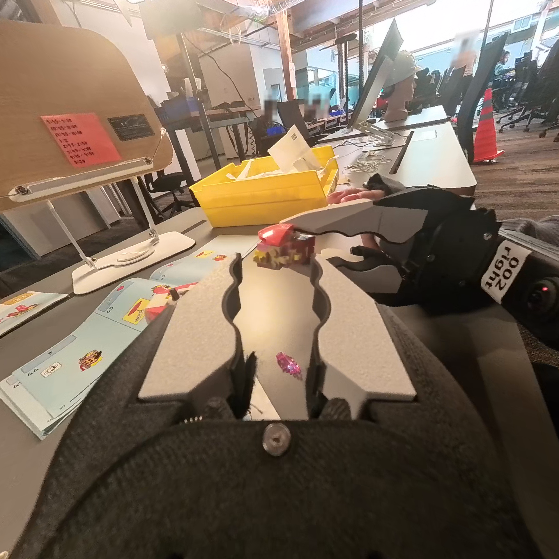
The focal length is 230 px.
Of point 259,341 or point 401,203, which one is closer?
point 401,203

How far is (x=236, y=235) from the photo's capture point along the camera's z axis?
19.72 inches

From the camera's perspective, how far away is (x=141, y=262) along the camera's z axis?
46.1 centimetres

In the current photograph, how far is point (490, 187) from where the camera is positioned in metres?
2.166

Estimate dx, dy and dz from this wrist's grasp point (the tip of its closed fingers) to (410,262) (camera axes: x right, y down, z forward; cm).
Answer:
(10.5, 0.1, 3.7)

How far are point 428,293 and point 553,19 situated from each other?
7392 mm

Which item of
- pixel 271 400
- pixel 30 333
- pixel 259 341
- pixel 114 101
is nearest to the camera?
pixel 271 400

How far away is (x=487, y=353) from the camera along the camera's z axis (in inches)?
7.23

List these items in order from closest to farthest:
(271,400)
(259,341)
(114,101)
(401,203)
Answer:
(401,203)
(271,400)
(259,341)
(114,101)

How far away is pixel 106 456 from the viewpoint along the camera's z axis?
1.99 inches

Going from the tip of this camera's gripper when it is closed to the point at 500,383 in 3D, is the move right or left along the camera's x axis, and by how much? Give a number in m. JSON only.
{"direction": "right", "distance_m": 0.154}

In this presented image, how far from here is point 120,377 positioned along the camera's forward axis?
0.218ft

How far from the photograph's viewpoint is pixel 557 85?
3.107 meters

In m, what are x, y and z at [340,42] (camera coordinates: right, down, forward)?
(1.087, -4.240, 4.198)

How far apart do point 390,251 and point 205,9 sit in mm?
7283

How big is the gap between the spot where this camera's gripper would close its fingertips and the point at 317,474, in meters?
0.120

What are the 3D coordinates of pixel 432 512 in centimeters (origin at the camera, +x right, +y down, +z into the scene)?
(2.7, 4.1, 4.1)

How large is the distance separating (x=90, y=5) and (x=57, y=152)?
18.502ft

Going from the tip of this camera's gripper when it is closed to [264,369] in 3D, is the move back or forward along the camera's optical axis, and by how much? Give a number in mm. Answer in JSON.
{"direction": "forward", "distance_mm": 57}

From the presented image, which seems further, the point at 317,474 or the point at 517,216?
the point at 517,216

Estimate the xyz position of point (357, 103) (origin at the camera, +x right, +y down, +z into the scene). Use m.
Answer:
(0.279, -0.627, 0.837)

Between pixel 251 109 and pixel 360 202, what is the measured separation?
3.098m

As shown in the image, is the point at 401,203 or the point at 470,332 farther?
the point at 470,332

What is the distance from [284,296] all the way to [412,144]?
993mm

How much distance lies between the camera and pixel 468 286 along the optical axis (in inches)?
7.44

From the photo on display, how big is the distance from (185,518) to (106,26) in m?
6.318

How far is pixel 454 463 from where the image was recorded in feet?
0.164
